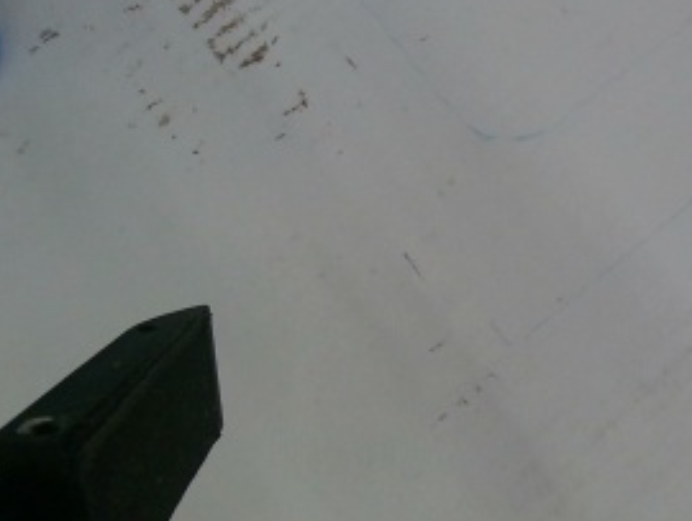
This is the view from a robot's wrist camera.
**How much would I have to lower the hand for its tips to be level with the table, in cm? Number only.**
14.7

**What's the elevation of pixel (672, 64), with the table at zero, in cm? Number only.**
0.0

